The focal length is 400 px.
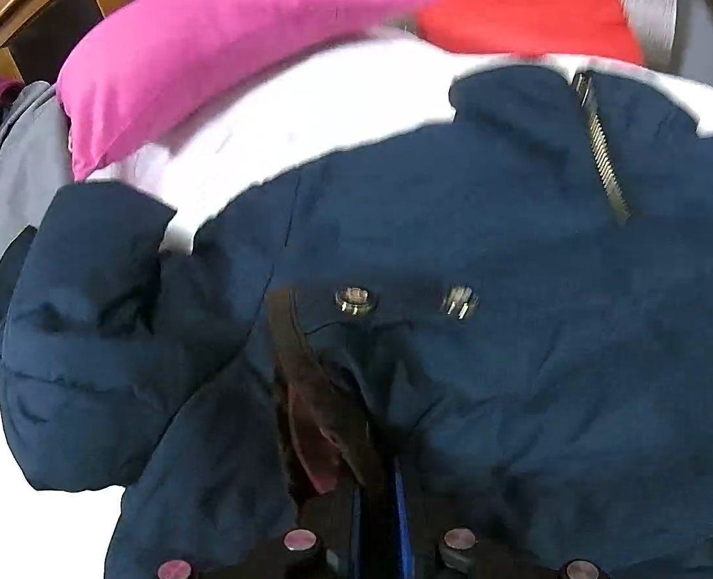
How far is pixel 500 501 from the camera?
0.337 ft

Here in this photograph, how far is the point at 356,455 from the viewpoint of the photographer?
108mm

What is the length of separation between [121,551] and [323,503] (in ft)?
0.323

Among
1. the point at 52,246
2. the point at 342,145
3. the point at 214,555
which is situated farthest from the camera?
the point at 342,145

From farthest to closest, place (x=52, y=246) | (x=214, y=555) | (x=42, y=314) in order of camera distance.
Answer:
(x=52, y=246) > (x=42, y=314) > (x=214, y=555)

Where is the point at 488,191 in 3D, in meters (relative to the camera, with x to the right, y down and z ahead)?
(0.066, -0.052, 0.193)

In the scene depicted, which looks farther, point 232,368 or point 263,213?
point 263,213

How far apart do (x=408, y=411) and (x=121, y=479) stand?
0.377 ft

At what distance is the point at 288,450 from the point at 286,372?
2.7cm

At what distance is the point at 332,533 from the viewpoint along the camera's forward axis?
2.91 inches

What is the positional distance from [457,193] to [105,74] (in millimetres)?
313

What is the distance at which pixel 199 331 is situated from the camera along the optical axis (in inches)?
6.64

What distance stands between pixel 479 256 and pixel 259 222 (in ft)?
0.384

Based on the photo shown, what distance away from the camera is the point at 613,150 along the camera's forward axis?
17.6 cm

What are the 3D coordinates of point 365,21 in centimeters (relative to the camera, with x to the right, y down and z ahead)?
(0.7, -29.4, 36.3)

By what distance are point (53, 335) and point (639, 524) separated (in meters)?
0.223

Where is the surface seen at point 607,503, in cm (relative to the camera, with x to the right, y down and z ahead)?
(7.8, 6.2, 9.2)

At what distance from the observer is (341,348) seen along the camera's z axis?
137 mm

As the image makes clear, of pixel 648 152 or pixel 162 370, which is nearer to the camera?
pixel 162 370

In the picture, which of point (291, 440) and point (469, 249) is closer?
point (291, 440)

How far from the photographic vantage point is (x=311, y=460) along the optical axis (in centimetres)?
11.8

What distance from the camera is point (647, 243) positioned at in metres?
0.142

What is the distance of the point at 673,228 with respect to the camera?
146 millimetres
